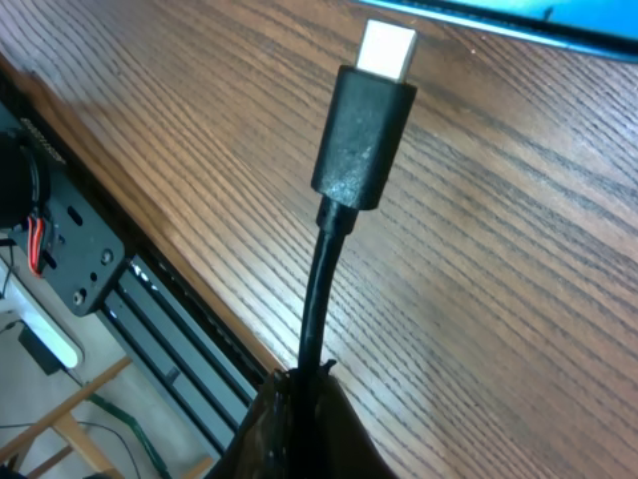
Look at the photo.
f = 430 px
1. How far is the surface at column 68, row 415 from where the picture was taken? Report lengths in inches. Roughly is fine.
48 inches.
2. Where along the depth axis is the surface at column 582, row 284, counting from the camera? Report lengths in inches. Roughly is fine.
8 inches.
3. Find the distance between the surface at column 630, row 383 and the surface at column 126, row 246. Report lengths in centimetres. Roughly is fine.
28 centimetres.
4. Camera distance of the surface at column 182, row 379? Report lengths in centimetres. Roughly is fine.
27 centimetres.
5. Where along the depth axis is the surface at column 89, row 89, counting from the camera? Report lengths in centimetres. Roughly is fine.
29 centimetres.
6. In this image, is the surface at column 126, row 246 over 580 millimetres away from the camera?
Nope.
